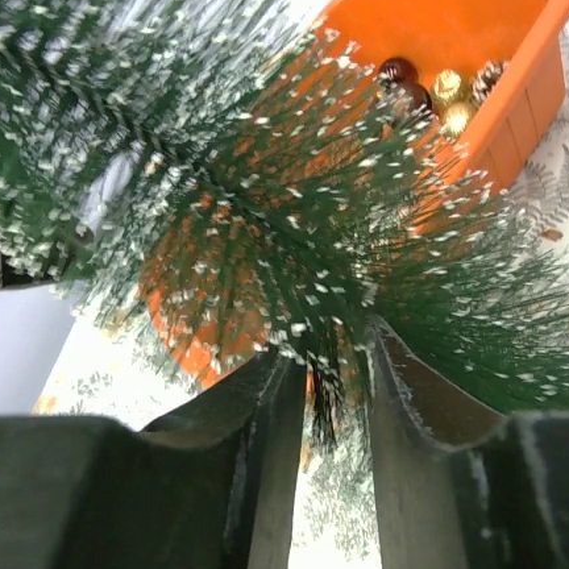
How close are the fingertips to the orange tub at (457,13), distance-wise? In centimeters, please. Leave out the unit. 38.9
